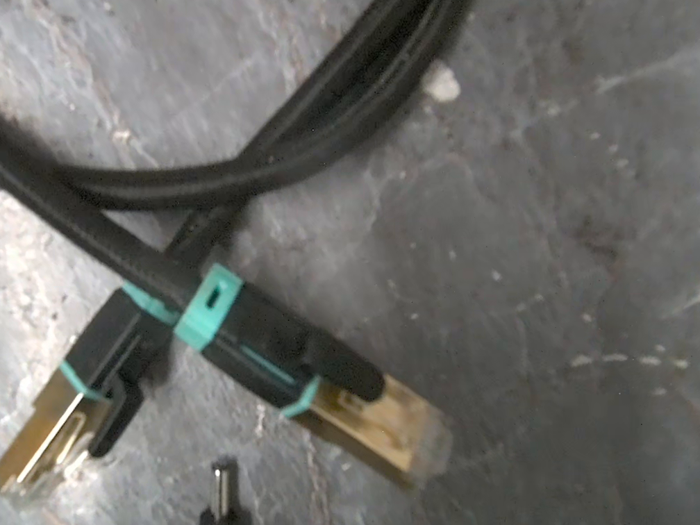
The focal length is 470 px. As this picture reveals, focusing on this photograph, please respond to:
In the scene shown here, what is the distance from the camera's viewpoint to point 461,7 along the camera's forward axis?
0.10m

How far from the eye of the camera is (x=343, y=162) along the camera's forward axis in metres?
0.09

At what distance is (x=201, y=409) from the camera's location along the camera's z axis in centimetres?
8.7

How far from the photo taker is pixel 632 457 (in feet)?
0.36

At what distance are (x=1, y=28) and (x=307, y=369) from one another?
8.0cm

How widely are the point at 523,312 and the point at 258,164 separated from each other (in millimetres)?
59

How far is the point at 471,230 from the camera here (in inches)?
3.90

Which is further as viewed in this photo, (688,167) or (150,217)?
(688,167)

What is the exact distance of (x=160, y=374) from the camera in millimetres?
84

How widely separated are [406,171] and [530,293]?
0.108ft

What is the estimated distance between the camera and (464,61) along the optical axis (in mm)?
97

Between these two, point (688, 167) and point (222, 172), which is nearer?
point (222, 172)

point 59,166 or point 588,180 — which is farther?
point 588,180

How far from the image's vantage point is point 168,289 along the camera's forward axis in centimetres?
6.6

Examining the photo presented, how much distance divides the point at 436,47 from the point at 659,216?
0.05 m

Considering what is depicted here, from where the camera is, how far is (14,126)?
76 mm

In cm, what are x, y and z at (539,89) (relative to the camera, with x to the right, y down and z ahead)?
(3.3, -2.9, 10.1)

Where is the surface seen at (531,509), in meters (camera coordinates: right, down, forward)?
(0.035, 0.048, 0.105)

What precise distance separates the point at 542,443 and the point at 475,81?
0.07 metres

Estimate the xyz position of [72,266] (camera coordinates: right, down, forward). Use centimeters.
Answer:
(-5.3, 0.0, 7.9)
